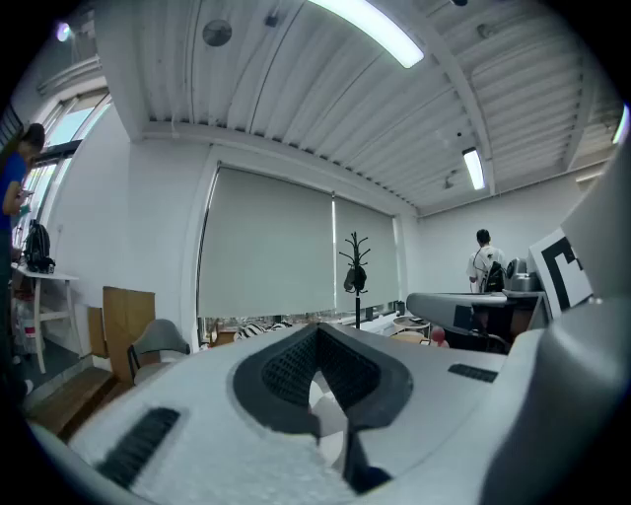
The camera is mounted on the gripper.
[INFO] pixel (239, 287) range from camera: 153 centimeters
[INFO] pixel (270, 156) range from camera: 173 centimeters
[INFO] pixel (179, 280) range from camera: 109 centimeters
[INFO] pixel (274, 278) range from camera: 173 centimeters
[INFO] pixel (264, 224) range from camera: 177 centimeters
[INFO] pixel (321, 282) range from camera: 204 centimeters
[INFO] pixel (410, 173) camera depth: 221 centimeters
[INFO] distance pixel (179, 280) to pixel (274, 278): 100 centimeters
